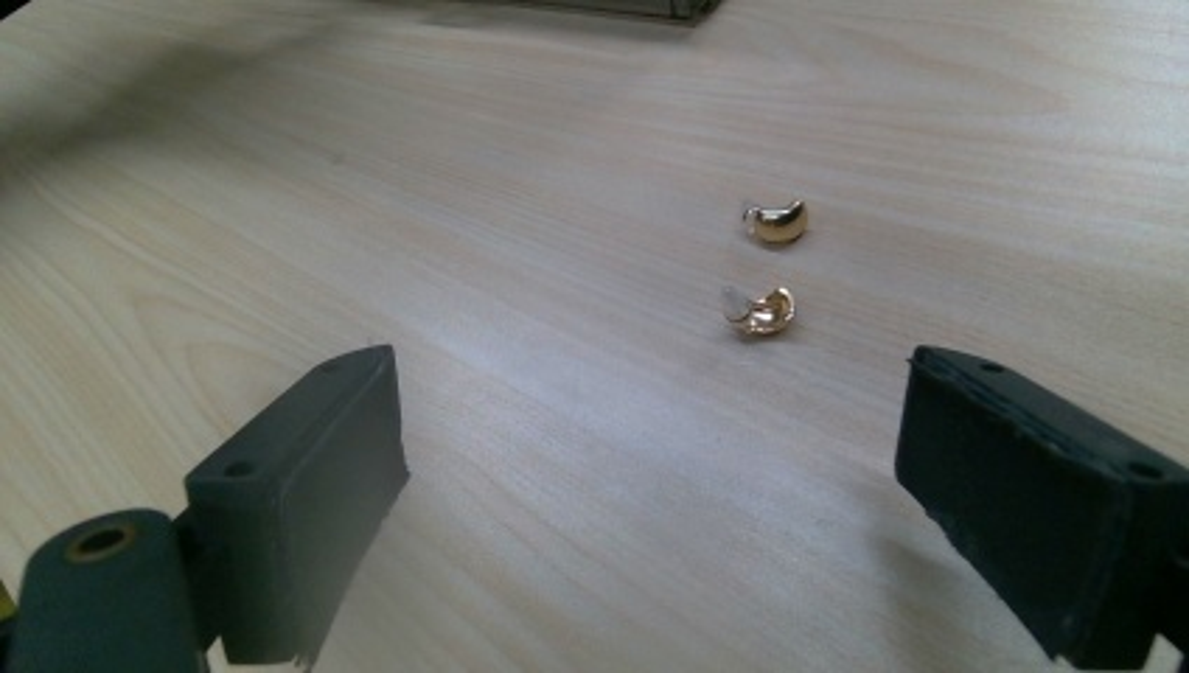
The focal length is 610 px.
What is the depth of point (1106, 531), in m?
0.061
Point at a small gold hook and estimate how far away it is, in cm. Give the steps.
Position in the image: (761, 315)
Edge pixels: (724, 311), (795, 311)
Size in pixels = 795 - 724 = 71 px
Real size ≈ 1.6 cm
Distance = focal length × real size / size in pixels = 610 × 1.6 / 71 = 13.7 cm
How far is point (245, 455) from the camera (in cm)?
6.5
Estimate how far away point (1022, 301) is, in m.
0.128
